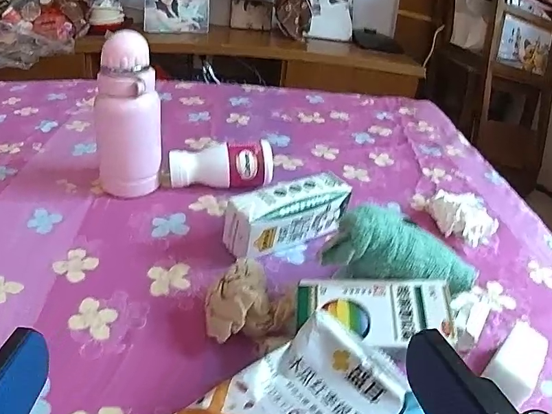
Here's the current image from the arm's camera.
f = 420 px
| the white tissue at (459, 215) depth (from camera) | 39.8cm |
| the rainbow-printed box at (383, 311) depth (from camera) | 24.3cm |
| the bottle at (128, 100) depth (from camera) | 37.7cm |
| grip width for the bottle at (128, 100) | 6.4cm |
